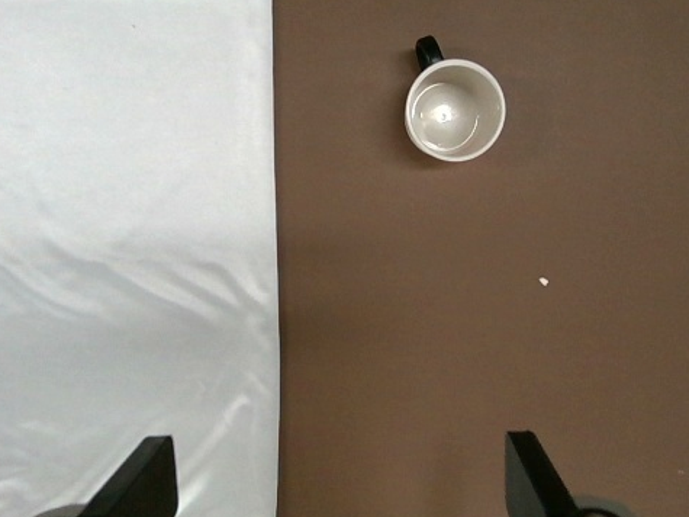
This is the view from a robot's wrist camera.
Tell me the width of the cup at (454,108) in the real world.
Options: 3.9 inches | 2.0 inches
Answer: 3.9 inches
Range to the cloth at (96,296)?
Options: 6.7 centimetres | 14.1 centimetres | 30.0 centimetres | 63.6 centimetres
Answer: 63.6 centimetres
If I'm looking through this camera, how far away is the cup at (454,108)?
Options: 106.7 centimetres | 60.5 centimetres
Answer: 60.5 centimetres
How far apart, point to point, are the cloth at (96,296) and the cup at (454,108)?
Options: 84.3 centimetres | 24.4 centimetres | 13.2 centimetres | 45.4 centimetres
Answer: 45.4 centimetres
